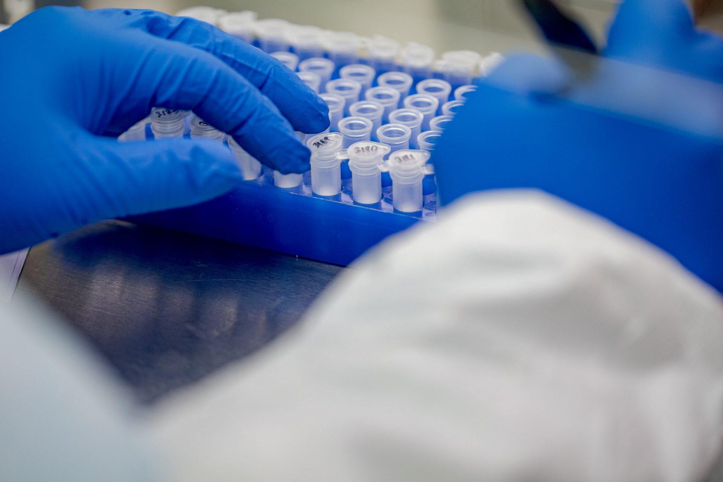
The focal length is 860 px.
In camera coordinates, the spot at pixel column 277, row 203 has a depth of thirty-one centimetres.
Along the camera's viewing axis, the spot at pixel column 697, row 151 is twenty-two centimetres out.
The distance between the lens and the plastic microcentrifuge tube seen at column 325, row 164 is thirty-one centimetres.
The distance from the camera to the clear plastic vial seen at column 365, row 170 is thirty centimetres.
Checking the spot at pixel column 69, row 209 against the spot at pixel column 328, row 168, the one with less depth is the spot at pixel column 69, row 209.
